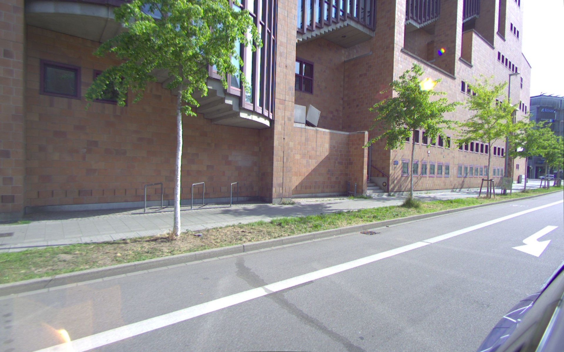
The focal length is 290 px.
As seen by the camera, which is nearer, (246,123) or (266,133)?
(246,123)

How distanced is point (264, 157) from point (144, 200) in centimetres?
493

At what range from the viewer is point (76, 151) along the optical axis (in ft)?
27.3

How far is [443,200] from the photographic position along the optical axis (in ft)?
48.2

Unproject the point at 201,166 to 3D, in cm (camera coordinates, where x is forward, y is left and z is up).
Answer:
(1066, 282, 21)

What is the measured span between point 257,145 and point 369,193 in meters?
6.83

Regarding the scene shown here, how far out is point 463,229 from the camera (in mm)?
8234

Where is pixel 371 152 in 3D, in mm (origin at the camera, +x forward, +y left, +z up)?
(17454, -5584, 1175)

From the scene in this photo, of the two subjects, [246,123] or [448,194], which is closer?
[246,123]

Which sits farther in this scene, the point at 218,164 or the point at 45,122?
the point at 218,164

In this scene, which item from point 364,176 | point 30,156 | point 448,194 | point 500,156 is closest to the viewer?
point 30,156

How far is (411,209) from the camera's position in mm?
11411

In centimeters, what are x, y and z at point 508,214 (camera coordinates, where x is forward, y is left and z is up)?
(1128, -892, -156)

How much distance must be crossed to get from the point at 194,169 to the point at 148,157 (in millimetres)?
1586

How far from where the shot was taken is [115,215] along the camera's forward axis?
7.97 meters

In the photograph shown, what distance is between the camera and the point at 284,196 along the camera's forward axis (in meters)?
11.8

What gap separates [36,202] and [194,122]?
16.6ft

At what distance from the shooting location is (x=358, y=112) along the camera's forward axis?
60.3 feet

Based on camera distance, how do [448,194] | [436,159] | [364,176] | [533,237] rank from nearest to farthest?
[533,237], [364,176], [448,194], [436,159]

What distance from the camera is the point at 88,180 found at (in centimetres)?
852

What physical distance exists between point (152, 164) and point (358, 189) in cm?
1021

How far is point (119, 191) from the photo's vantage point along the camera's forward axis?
9.03m

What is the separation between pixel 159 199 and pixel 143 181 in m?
0.79
